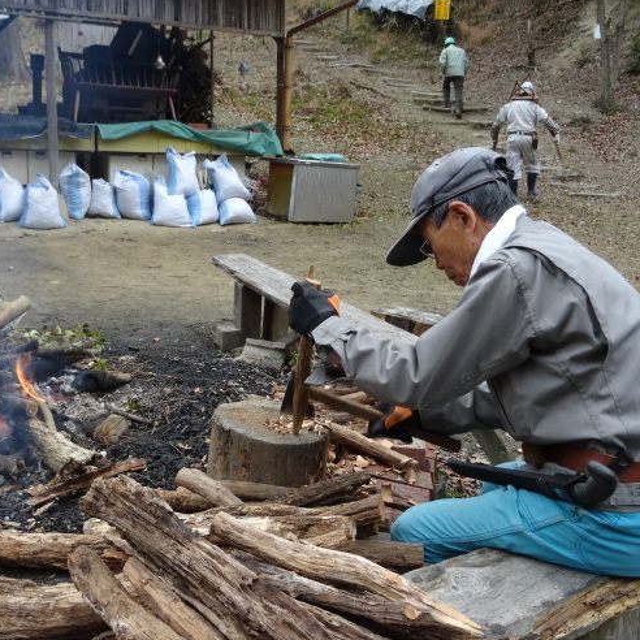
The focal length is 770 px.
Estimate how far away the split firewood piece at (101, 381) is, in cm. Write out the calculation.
Opposite edges: (73, 378), (130, 381)
Real size ≈ 35.7 cm
Size in pixels = √((130 - 73)² + (381 - 378)²) = 57 px
Distance = focal length × real size / size in pixels = 770 × 35.7 / 57 = 482.3 cm
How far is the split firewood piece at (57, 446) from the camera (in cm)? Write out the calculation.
Opposite edges: (24, 423), (91, 462)
Real size ≈ 37.5 cm
Size in pixels = √((91 - 24)² + (462 - 423)²) = 78 px
Distance = focal length × real size / size in pixels = 770 × 37.5 / 78 = 370.2 cm
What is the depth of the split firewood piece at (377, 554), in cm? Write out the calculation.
Opposite edges: (337, 548), (423, 559)
Real size ≈ 28.7 cm
Size in pixels = √((423 - 337)² + (559 - 548)²) = 87 px
Distance = focal length × real size / size in pixels = 770 × 28.7 / 87 = 254.0 cm
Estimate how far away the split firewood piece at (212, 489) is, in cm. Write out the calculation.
Opposite edges: (178, 471), (239, 505)
Real size ≈ 29.0 cm
Size in pixels = √((239 - 178)² + (505 - 471)²) = 70 px
Distance = focal length × real size / size in pixels = 770 × 29.0 / 70 = 319.0 cm
